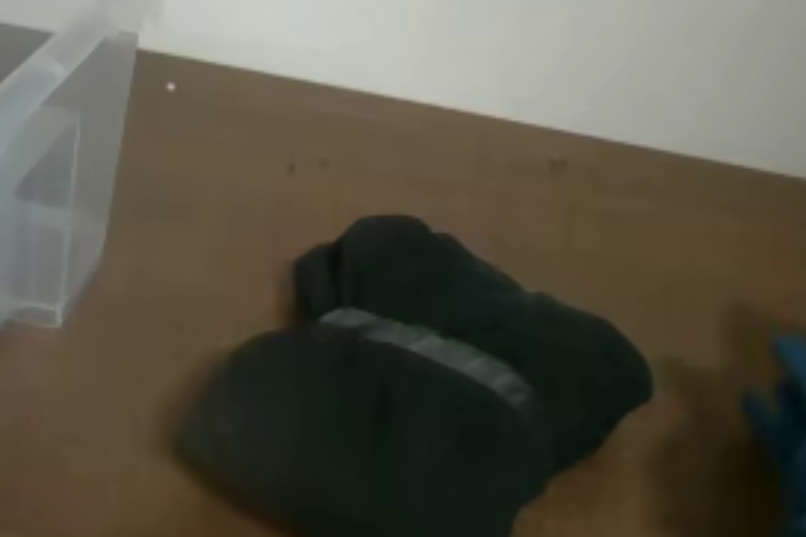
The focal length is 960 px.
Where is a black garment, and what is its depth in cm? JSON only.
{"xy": [370, 441], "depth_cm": 29.6}
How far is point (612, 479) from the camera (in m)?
0.357
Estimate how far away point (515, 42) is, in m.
0.620
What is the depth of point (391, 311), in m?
0.366
